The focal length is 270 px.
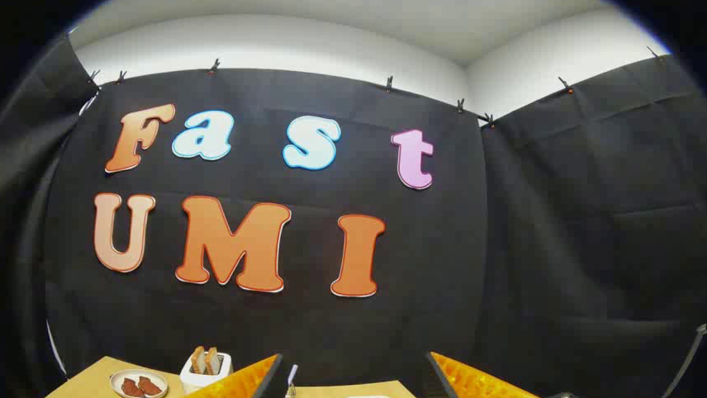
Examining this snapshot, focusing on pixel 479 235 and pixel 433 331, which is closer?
pixel 433 331

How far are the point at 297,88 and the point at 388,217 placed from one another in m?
0.681

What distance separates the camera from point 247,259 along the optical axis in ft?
2.459

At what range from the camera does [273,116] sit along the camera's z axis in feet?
3.041

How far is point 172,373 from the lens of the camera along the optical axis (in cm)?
58.6

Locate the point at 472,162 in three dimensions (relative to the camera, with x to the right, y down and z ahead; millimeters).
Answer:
(500, -199, 1080)

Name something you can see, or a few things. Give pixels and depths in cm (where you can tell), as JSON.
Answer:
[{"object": "white toaster", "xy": [206, 368], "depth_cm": 47.4}, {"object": "round plate", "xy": [139, 385]}]

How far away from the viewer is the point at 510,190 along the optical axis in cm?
96.0

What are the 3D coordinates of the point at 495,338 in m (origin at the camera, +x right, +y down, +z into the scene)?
(0.549, 0.580, 0.789)

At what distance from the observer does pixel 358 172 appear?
923 millimetres

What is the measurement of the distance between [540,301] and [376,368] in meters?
0.631

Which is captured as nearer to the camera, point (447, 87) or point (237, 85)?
point (237, 85)

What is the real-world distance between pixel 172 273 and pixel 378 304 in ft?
2.254

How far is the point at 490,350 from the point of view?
78.3 cm

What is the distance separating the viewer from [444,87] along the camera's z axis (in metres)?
1.484

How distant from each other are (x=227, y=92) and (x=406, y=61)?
1.100 meters

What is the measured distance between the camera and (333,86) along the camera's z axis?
1.030 metres

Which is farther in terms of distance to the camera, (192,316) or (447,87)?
(447,87)
